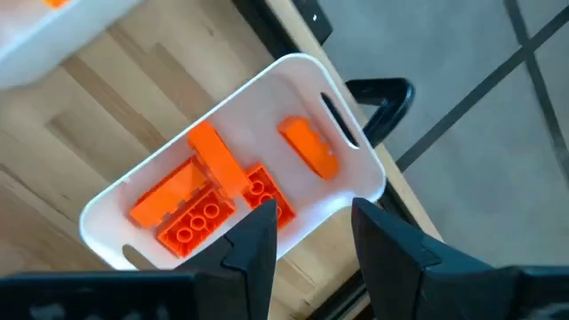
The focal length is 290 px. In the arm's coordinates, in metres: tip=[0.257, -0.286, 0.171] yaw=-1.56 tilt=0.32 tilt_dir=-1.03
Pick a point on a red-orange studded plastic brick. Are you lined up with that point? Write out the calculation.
Red-orange studded plastic brick: pixel (263, 191)
Spot straight below the gripper: (249, 144)
Error right in the image: about 0.011 m
Error up in the image: about -0.044 m
Image right, in the arm's axes = (cos(yaw), sin(yaw)) = (cos(-1.56), sin(-1.56)) = (0.011, -1.000)
Image up, in the arm's axes = (-sin(yaw), cos(yaw)) = (1.000, 0.011)
Move = error right * image right + error up * image up = 0.011 * (0.011, -1.000) + (-0.044) * (1.000, 0.011) = (-0.044, -0.011) m
New position = tip + move = (0.257, -0.286) + (-0.044, -0.011) = (0.213, -0.297) m
Distance to move = sqrt((-0.044)^2 + (-0.011)^2) = 0.045 m
Lined up (within 0.02 m)? 0.045 >= 0.02, so no
